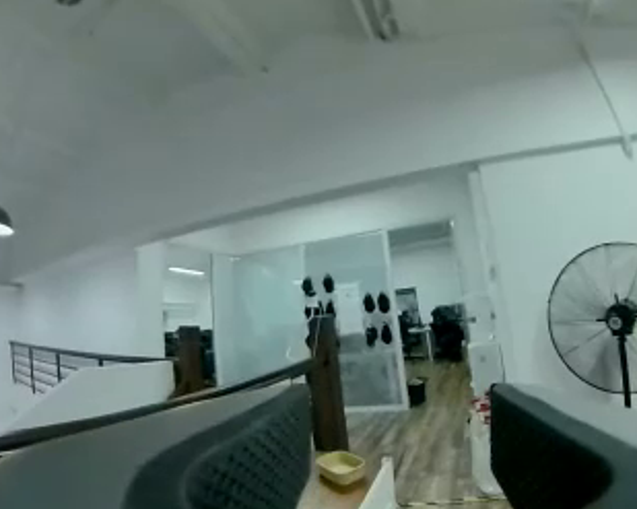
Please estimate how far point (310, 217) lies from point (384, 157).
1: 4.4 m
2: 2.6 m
2
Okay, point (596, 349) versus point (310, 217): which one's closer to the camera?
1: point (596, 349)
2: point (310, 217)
1
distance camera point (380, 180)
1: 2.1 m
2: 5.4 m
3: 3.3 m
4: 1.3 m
1
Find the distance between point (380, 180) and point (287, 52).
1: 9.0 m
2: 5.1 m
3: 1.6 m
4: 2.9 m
3
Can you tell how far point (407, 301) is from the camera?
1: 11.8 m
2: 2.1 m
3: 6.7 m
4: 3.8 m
3
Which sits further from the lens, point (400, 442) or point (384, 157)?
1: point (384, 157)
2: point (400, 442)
2
